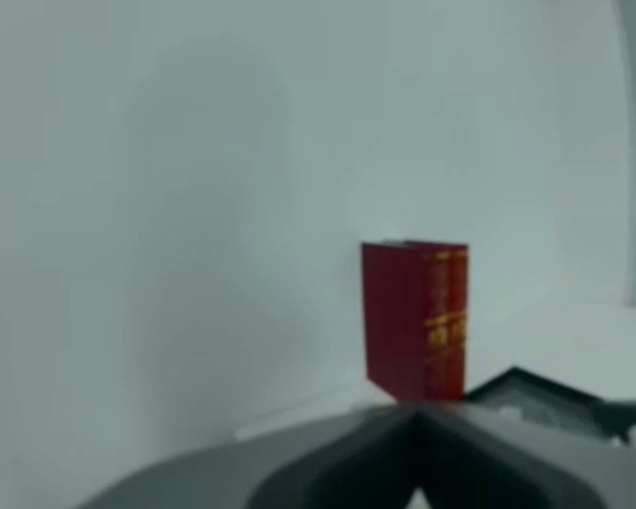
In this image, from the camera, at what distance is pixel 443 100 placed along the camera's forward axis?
586 millimetres

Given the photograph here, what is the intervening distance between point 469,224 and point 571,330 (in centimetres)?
42.4

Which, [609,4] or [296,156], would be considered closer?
[296,156]

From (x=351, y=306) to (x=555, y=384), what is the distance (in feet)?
1.274

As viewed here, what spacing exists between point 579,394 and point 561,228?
825 mm

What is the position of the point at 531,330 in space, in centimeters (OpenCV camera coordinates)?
(55.9, 21.2, 65.5)

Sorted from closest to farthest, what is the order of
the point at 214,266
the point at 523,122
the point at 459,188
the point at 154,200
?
the point at 154,200 → the point at 214,266 → the point at 459,188 → the point at 523,122

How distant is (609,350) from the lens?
461 mm

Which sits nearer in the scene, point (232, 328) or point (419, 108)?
point (232, 328)

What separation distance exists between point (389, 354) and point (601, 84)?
120.3cm

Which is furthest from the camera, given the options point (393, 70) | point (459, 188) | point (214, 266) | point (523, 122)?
point (523, 122)

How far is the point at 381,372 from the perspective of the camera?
0.510 m

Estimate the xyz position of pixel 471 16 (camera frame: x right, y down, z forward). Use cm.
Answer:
(36.0, -64.3, 60.0)

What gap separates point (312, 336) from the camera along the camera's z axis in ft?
1.679

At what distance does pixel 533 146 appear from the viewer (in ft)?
2.484

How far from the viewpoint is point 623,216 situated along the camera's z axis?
67.9 cm

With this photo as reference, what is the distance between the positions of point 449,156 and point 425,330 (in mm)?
419

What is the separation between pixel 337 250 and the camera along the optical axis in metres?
0.519

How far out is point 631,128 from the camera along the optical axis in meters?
0.616

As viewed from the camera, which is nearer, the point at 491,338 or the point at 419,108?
the point at 419,108

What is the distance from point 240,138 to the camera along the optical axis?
1.425 ft

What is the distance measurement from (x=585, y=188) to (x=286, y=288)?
1.091m

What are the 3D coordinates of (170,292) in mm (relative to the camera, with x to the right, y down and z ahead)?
(-203, 50, 416)
